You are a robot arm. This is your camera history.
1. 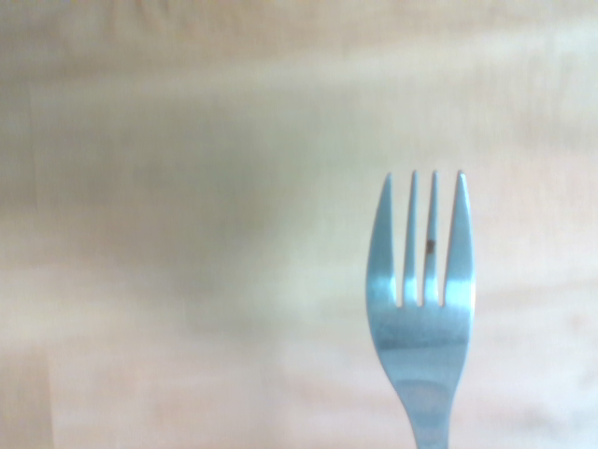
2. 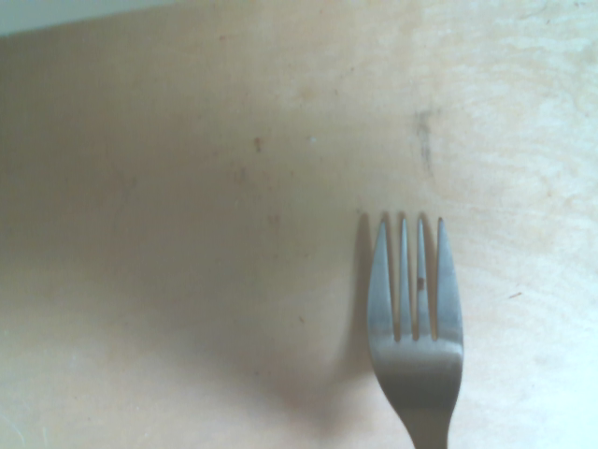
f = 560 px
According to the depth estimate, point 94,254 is eighteen centimetres from the camera.
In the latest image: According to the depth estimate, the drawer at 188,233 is eighteen centimetres from the camera.
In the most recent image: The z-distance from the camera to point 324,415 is eighteen centimetres.
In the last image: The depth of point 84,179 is eighteen centimetres.
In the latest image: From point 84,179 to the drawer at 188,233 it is four centimetres.
